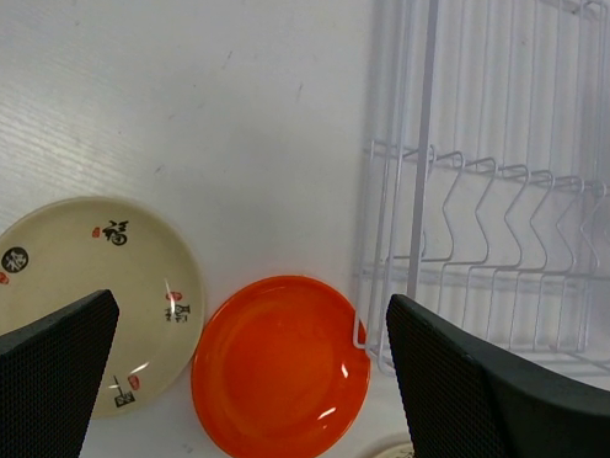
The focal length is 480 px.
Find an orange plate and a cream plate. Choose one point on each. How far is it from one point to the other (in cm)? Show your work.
Orange plate: pixel (282, 374), depth ~ 38.2 cm
Cream plate: pixel (76, 248), depth ~ 33.3 cm
Difference across the image ~ 17.6 cm
Depth difference = 38.2 - 33.3 = 4.9 cm
Total distance = sqrt(difference across the image**2 + depth difference**2) = sqrt(17.6**2 + 4.9**2) = 18.3 cm
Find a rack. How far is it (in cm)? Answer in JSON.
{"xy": [510, 202], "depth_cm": 46.5}
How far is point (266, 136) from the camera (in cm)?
38.2
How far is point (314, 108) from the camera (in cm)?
39.5
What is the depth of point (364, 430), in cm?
41.3
